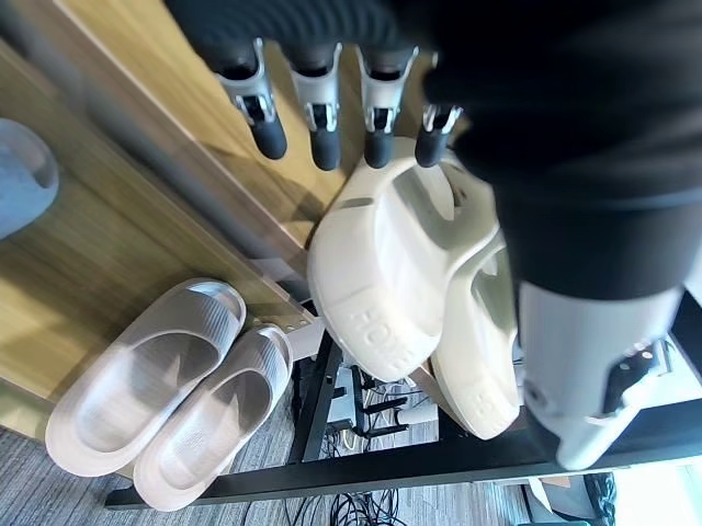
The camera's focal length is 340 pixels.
The range from the camera to the spot at pixel x=296, y=510 is 0.973 meters.
The 3D distance between the spot at pixel x=586, y=48 and the spot at pixel x=278, y=326 comes to 0.538 meters.
From the camera's viewpoint, the closer of the spot at pixel x=326, y=105 and the spot at pixel x=106, y=413 is the spot at pixel x=326, y=105.
Of the two, the spot at pixel x=663, y=47 and the spot at pixel x=278, y=326, the farther is the spot at pixel x=278, y=326.
The distance separating the spot at pixel x=663, y=47 and the spot at pixel x=106, y=413 is roughly 0.460 meters.
Between the spot at pixel x=586, y=48 and the spot at pixel x=134, y=251, the one that comes first in depth is the spot at pixel x=586, y=48.
distance from the spot at pixel x=326, y=105 to the spot at pixel x=296, y=510 is roughly 1.119 meters
